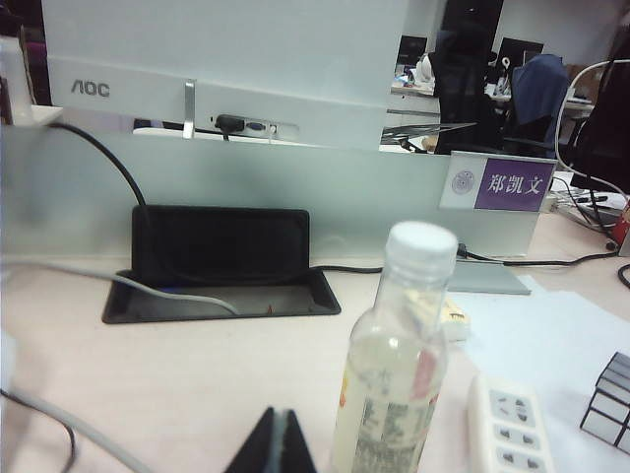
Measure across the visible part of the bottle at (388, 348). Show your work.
Physical span ≈ 6.1 cm
Opposite edges: (349, 342), (446, 359)
Span in pixels = sqrt((446 - 349)^2 + (359 - 342)^2) = 98 px
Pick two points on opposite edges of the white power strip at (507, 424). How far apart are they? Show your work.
Physical span ≈ 5.8 cm
Opposite edges: (469, 424), (543, 424)
Span in pixels = 543 - 469 = 74 px
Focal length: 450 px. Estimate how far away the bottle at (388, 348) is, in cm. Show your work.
Depth = focal length * physical span / span in pixels = 450 * 6.1 / 98 = 28.0 cm
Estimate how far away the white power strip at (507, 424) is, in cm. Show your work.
Depth = focal length * physical span / span in pixels = 450 * 5.8 / 74 = 35.3 cm
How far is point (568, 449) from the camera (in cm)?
39.0
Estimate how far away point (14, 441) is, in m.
0.332
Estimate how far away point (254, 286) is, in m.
0.579
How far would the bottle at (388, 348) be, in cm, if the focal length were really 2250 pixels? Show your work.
Depth = focal length * physical span / span in pixels = 2250 * 6.1 / 98 = 140.1 cm
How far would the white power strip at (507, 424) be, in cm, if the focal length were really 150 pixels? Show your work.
Depth = focal length * physical span / span in pixels = 150 * 5.8 / 74 = 11.8 cm
